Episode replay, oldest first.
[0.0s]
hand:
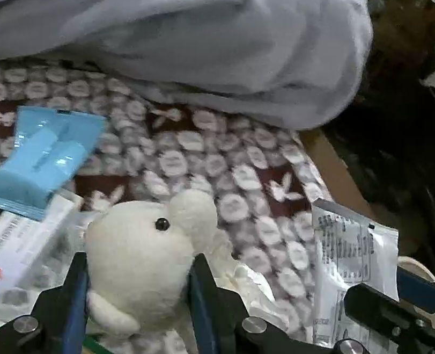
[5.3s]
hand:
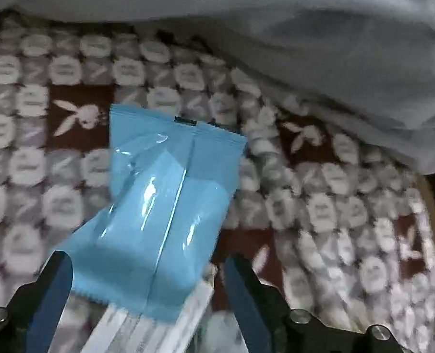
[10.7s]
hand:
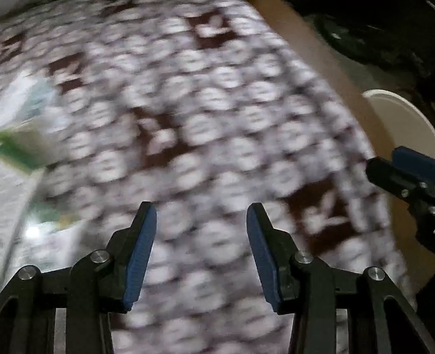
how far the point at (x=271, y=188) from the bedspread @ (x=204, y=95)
97 mm.
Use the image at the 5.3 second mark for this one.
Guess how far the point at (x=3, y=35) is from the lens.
184 mm.
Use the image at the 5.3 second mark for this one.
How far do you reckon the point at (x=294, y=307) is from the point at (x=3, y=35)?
311 mm.
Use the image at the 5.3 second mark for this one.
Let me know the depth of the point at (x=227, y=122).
223 mm.
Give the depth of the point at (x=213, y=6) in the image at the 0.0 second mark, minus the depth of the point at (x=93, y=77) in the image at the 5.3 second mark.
68 mm.
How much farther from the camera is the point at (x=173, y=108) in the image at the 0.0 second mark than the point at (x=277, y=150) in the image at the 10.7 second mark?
164 mm.
